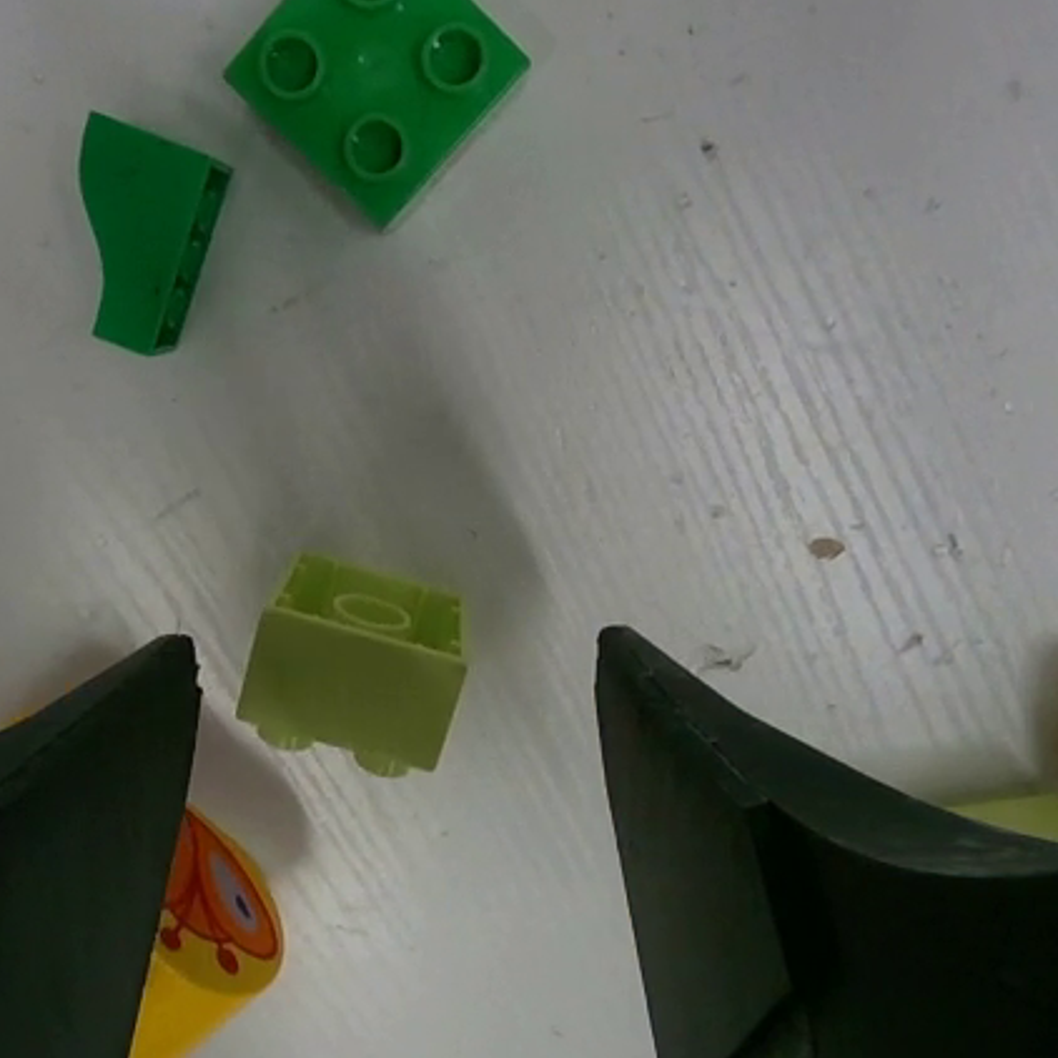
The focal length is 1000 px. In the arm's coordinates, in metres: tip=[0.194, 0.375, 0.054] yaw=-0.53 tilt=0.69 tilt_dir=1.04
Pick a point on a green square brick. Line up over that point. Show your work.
Green square brick: at (379, 66)
Spot straight below the gripper: (396, 651)
Offset right in the picture ≈ -0.002 m
Offset up in the picture ≈ 0.084 m
Picture right, in the arm's axes = (cos(yaw), sin(yaw)) = (cos(-0.53), sin(-0.53)) = (0.863, -0.506)
Picture up, in the arm's axes = (-sin(yaw), cos(yaw)) = (0.506, 0.863)
Move = offset right × picture right + offset up × picture up = -0.002 × (0.863, -0.506) + 0.084 × (0.506, 0.863) = (0.041, 0.074) m
New position = tip + move = (0.194, 0.375) + (0.041, 0.074) = (0.235, 0.449) m
Length of the move = √(0.041² + 0.074²) = 0.085 m
Lined up before the move (within 0.02 m)? 0.085 ≥ 0.02, so no
